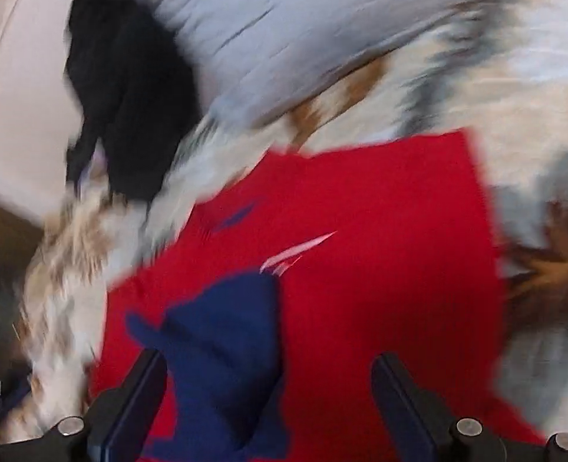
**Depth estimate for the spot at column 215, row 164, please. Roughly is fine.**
412 mm

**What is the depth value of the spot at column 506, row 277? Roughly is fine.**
165 mm

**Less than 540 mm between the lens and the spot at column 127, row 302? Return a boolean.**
True

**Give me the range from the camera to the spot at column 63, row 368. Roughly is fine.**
475 mm

